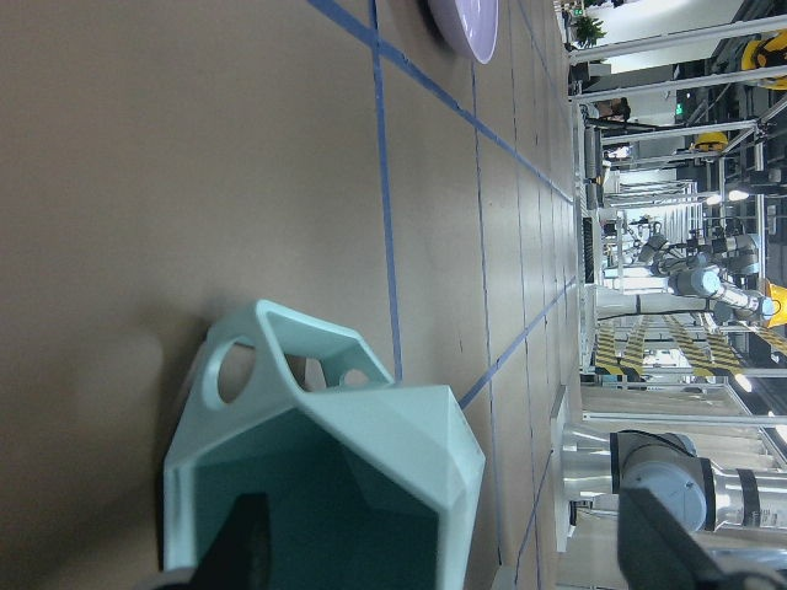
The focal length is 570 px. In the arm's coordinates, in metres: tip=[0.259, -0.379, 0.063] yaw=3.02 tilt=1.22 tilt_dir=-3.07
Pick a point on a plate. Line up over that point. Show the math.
Plate: at (460, 23)
Spot straight below the gripper: (425, 500)
Gap right in the picture: about 0.204 m
Gap up in the picture: about 0.256 m
Picture right, in the arm's axes = (cos(yaw), sin(yaw)) = (cos(3.02), sin(3.02)) = (-0.993, 0.121)
Picture up, in the arm's axes = (-sin(yaw), cos(yaw)) = (-0.121, -0.993)
Move = gap right * picture right + gap up * picture up = 0.204 * (-0.993, 0.121) + 0.256 * (-0.121, -0.993) = (-0.234, -0.230) m
Target = tip + move = (0.259, -0.379) + (-0.234, -0.230) = (0.025, -0.609) m
Length of the move = sqrt((-0.234)^2 + (-0.230)^2) = 0.328 m
Lined up before the move (within 0.02 m)? 0.328 >= 0.02, so no
